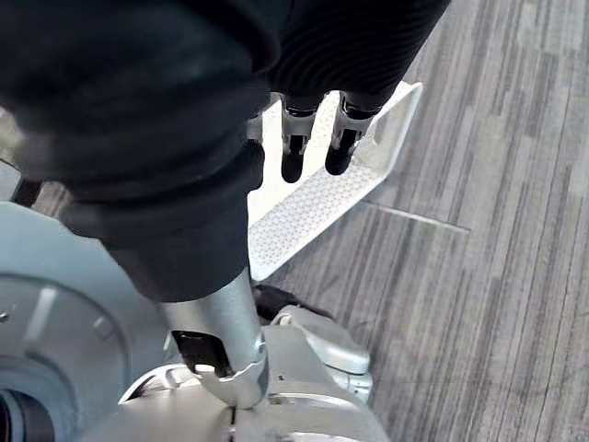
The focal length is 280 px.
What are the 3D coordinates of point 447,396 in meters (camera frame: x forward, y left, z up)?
(0.534, -0.308, -0.318)

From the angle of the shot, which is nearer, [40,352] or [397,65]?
[397,65]

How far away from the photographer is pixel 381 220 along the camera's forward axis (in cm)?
62.0

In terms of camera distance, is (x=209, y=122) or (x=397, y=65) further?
(x=397, y=65)

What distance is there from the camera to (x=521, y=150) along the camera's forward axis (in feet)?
2.062

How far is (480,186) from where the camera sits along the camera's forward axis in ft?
2.040

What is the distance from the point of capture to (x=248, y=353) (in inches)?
3.36

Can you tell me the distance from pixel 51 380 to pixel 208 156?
13.47 inches

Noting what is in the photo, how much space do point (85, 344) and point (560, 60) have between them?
3.583 ft

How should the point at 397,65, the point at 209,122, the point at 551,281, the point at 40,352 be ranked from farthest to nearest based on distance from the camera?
1. the point at 551,281
2. the point at 40,352
3. the point at 397,65
4. the point at 209,122

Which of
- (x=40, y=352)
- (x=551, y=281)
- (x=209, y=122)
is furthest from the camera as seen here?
(x=551, y=281)

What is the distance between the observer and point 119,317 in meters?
0.328

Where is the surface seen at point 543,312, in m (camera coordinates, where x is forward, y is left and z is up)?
(0.552, -0.511, -0.163)

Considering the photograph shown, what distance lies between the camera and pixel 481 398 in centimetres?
52.8

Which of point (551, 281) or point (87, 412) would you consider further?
point (551, 281)

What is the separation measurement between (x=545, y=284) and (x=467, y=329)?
18.7cm

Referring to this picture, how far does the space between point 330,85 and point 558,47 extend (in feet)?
3.171

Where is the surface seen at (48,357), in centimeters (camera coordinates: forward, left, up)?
(25.9, 22.4, -11.9)

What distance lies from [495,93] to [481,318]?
20.44 inches

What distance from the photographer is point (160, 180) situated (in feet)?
0.161

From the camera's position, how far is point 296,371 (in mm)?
152

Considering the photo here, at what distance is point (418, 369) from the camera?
1.797 feet

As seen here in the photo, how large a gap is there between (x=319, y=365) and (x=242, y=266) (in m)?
0.131
